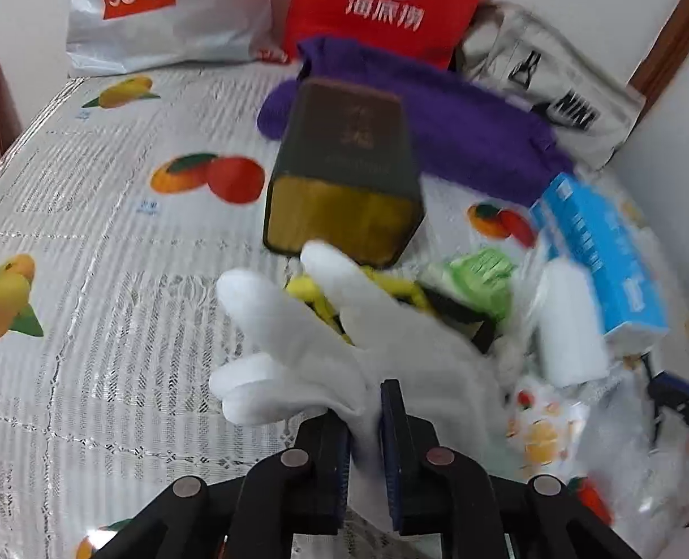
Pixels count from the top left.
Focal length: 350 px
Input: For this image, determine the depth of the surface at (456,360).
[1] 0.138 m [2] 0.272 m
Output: [1] 0.138 m
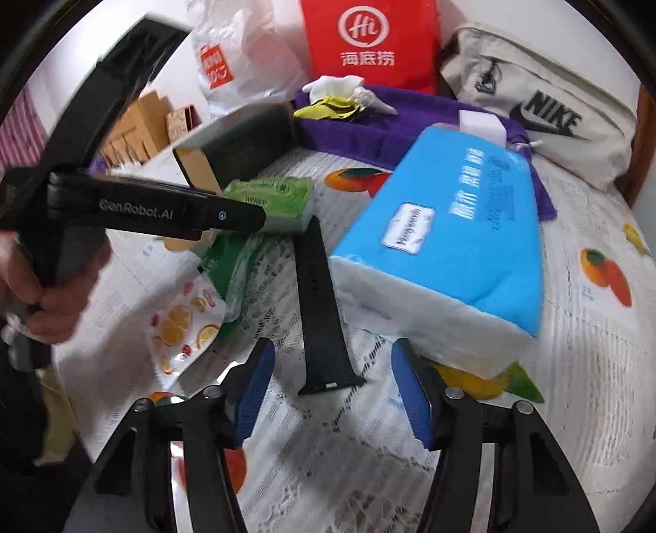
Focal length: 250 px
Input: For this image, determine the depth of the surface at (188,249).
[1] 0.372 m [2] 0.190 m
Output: [2] 0.190 m
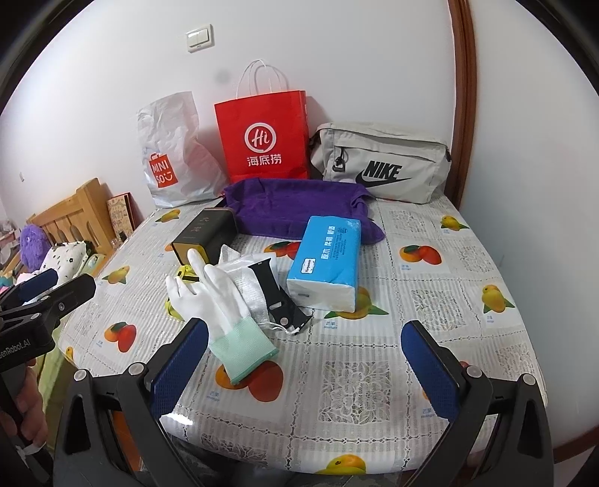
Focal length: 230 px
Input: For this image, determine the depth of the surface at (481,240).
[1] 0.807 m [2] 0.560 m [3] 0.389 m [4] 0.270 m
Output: [2] 0.560 m
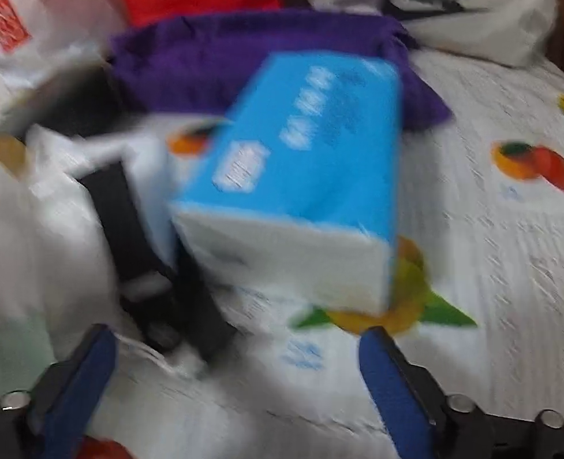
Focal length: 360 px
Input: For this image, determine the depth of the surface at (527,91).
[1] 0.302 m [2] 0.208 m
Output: [1] 0.302 m
